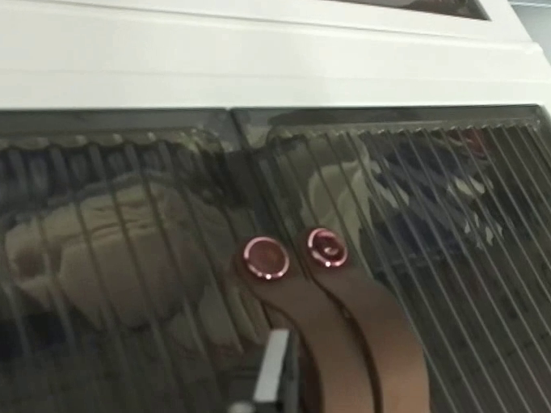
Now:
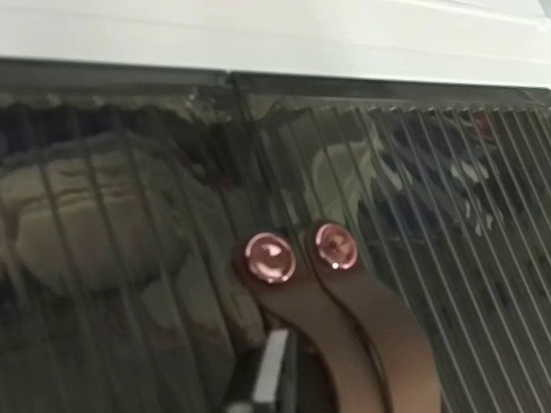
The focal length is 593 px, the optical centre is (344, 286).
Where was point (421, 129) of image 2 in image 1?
[411, 150]
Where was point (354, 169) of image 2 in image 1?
[347, 187]
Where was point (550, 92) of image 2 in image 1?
[539, 107]
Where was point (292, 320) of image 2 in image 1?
[286, 311]
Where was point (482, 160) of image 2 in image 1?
[476, 175]
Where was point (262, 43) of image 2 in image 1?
[259, 84]
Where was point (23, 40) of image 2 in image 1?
[56, 97]
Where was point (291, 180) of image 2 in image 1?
[288, 198]
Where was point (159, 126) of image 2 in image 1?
[170, 158]
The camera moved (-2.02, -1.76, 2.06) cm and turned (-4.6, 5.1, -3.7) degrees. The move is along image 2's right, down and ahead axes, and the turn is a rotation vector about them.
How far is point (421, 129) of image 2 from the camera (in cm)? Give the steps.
Match in image 1: (411, 150)
Lens distortion: small
Without the rotation = (411, 150) rotated by (4.6, -5.1, 3.7) degrees = (369, 103)
Parallax in x = 369 - 421 = -52 px
Pixels from centre = 369 - 344 = 25 px
Depth = (focal length * move right - pixels from centre * move ahead) / parallax = (593 * (-2.02) - 25 * 2.06) / (-52) = (-1197.86 - 51.5) / (-52) = -1249.36 / (-52) = 24.0 cm
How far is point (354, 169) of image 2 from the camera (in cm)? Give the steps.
Match in image 1: (347, 187)
Lens distortion: small
Without the rotation = (347, 187) rotated by (4.6, -5.1, 3.7) degrees = (302, 136)
Parallax in x = 302 - 354 = -52 px
Pixels from centre = 302 - 344 = -42 px
Depth = (focal length * move right - pixels from centre * move ahead) / parallax = (593 * (-2.02) - (-42) * 2.06) / (-52) = (-1197.86 - (-86.52)) / (-52) = -1111.34 / (-52) = 21.4 cm
